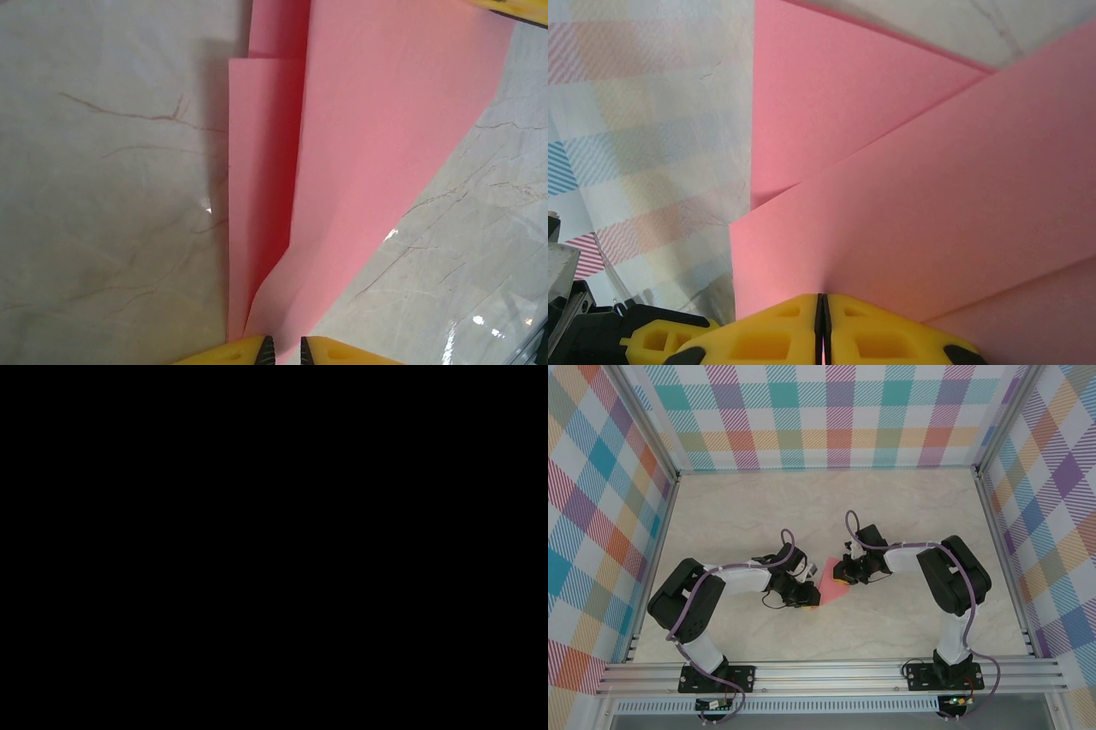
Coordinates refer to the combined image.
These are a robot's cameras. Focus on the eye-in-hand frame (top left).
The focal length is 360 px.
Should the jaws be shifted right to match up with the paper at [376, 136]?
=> Yep
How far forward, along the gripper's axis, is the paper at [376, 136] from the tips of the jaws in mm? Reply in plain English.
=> The axial distance from the jaws to the paper at [376, 136] is 22 mm.
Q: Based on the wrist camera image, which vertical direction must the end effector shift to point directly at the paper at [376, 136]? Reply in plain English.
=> In this camera frame, the fingers aim at the paper at [376, 136] once they move up.
